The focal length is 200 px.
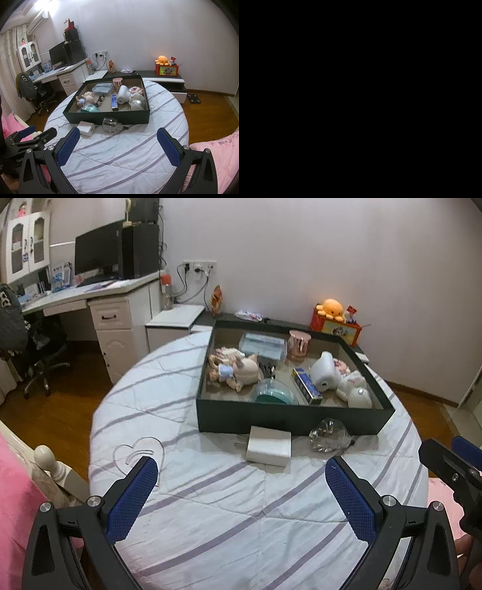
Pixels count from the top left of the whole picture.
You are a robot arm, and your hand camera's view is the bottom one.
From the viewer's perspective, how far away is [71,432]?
3.059 ft

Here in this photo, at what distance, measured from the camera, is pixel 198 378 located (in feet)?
1.07

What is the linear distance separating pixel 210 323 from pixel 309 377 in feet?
3.44

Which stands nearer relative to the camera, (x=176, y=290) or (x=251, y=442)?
(x=251, y=442)

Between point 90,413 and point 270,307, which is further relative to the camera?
point 270,307

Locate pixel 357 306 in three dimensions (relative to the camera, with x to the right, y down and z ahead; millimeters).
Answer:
(894, -681, 1267)

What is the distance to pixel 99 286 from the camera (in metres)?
0.88

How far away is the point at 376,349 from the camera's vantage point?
147.0cm

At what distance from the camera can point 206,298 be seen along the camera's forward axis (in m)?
1.36

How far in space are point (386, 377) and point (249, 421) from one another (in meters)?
2.00

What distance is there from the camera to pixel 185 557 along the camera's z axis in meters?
0.13

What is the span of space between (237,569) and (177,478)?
0.372ft

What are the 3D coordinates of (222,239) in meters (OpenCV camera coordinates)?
(-0.121, -1.035, 1.069)

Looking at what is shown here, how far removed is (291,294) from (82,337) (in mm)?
2060

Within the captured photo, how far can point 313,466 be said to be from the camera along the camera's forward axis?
0.736ft

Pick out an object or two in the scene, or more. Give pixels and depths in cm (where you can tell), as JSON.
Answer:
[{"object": "white rectangular charger block", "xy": [269, 450], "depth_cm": 21.7}, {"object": "narrow blue carton", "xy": [306, 386], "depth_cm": 31.5}, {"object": "round teal glass dish", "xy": [273, 394]}, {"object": "rose-coloured metallic cup", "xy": [299, 345], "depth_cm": 37.6}, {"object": "shallow dark green rectangular box", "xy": [290, 419], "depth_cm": 23.5}, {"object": "clear plastic case", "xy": [262, 344]}]

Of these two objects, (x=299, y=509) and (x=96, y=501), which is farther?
(x=299, y=509)

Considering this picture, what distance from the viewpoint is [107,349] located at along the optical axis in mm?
1071
